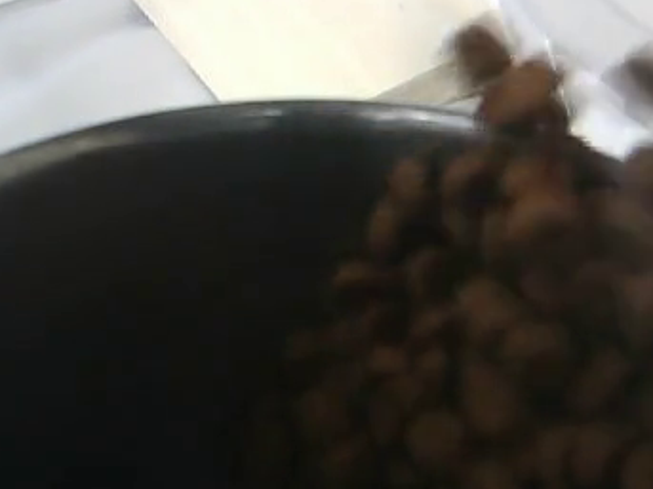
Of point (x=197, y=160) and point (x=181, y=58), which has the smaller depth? point (x=197, y=160)
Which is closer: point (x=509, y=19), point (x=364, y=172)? point (x=364, y=172)
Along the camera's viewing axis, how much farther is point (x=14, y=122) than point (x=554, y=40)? 32.7 cm
